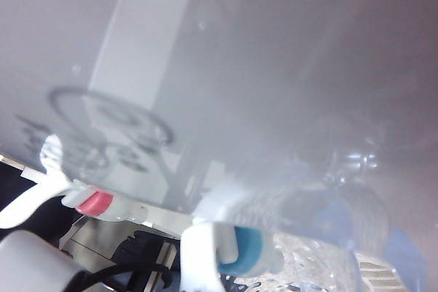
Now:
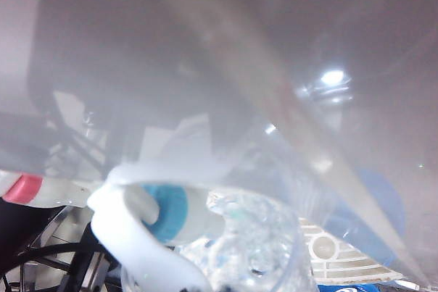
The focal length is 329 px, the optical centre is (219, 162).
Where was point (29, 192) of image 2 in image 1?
[101, 206]
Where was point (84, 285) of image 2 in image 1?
out of view
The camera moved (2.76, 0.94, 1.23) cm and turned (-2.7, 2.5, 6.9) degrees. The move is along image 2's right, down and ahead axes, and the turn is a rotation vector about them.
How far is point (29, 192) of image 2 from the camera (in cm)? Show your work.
Match in image 1: (101, 206)
Lens distortion: small
With the camera's turn undone = (101, 206) rotated by (2.7, -2.5, -6.9) degrees = (91, 206)
Disparity in x = 91 − 29 = 62 px
Pixels from centre = 91 − 219 = -128 px
Depth = (focal length × move right − pixels from centre × move ahead) / disparity = (329 × 2.76 − (-128) × 1.23) / 62 = (908.04 − (-157.44)) / 62 = 1065.48 / 62 = 17.2 cm
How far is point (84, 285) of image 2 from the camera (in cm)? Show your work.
Match in image 1: out of view, so can't triangulate
Depth by eye ≈ 16.1 cm
